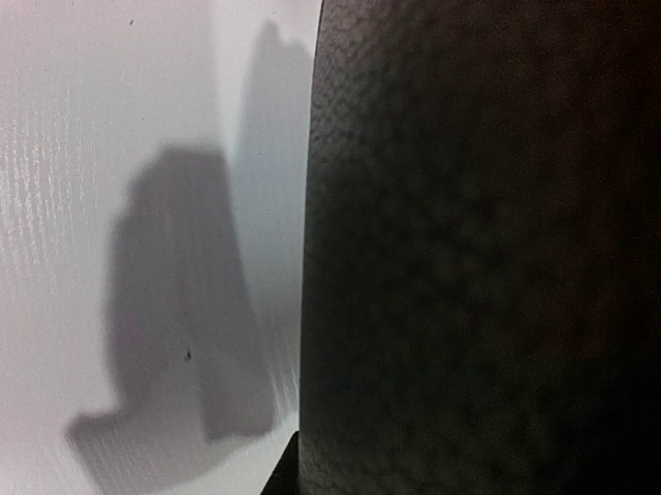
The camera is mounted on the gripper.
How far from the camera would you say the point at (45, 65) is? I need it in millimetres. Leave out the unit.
71
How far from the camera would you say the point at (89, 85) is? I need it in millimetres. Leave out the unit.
83
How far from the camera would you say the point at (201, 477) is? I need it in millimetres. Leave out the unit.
127
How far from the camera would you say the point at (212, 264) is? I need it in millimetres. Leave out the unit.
126
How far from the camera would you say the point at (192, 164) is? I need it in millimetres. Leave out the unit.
115
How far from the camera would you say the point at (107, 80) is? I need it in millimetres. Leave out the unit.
87
